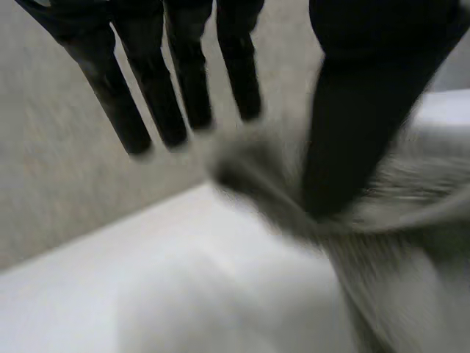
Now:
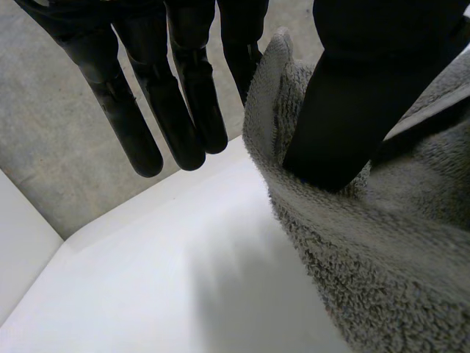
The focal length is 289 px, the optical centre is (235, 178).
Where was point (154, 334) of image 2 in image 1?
out of view
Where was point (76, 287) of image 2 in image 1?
out of view
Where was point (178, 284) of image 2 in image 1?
out of view
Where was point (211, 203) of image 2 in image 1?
[109, 299]
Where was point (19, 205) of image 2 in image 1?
out of view
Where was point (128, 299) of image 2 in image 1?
out of view
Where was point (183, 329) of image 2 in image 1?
out of view
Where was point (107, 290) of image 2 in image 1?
out of view
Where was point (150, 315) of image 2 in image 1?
out of view
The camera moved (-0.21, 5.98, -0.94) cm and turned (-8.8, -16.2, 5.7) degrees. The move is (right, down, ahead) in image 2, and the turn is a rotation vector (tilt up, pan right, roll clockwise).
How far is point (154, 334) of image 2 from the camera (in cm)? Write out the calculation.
Same point in image 1: out of view, so can't triangulate
Depth ≈ 21.4 cm
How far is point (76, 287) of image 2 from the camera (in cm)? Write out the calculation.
Same point in image 1: out of view, so can't triangulate
Depth ≈ 34.5 cm
